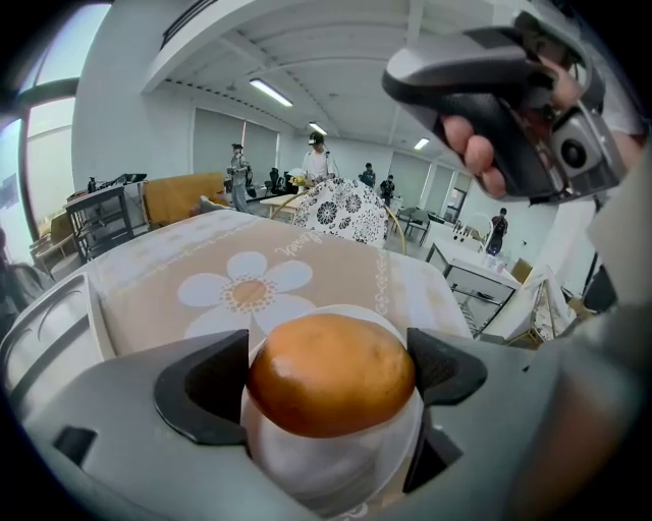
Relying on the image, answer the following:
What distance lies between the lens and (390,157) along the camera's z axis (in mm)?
4521

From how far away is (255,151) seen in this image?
12.039 ft

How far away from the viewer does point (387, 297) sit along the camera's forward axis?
0.19 metres

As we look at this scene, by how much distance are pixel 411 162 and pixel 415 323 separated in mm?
6273

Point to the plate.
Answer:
(337, 477)

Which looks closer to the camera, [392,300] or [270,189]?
[392,300]

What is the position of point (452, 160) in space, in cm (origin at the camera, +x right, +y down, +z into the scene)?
(401.9, -323.7, 369.8)

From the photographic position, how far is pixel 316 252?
0.855 ft

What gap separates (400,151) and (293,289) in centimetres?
626.2

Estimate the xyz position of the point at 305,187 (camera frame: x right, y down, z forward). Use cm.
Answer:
(-26.0, -76.7, 155.0)

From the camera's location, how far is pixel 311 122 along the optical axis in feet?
10.44

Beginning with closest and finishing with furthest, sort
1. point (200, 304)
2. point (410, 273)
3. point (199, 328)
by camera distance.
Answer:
point (199, 328)
point (200, 304)
point (410, 273)

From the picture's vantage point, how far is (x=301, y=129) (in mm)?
4452

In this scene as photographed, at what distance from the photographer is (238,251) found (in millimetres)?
230

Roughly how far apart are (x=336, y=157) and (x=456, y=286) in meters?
5.48

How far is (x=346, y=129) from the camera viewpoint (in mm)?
4045

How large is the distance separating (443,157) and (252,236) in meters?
6.26

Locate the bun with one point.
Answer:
(331, 371)
